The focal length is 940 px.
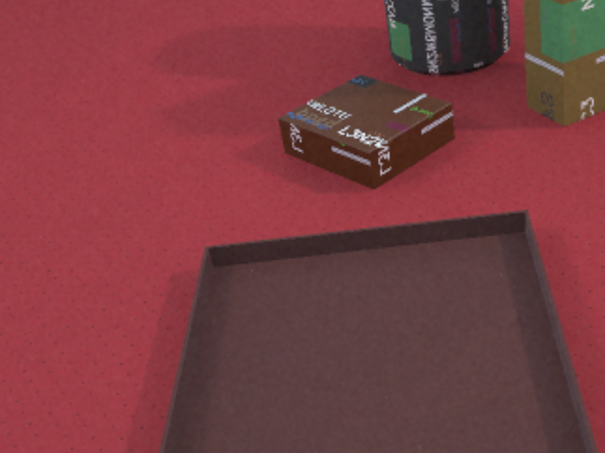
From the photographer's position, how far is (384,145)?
54.2cm

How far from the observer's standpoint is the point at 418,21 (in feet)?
2.104

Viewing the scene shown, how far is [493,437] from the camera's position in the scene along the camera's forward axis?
0.371 m

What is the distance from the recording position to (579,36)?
548 mm

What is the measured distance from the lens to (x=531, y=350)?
40.8cm

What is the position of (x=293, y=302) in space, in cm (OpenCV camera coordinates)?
(-0.4, 3.7, 46.8)

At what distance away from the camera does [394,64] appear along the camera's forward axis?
692 millimetres

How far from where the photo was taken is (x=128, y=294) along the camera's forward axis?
0.502m

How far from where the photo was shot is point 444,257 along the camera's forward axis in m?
0.477
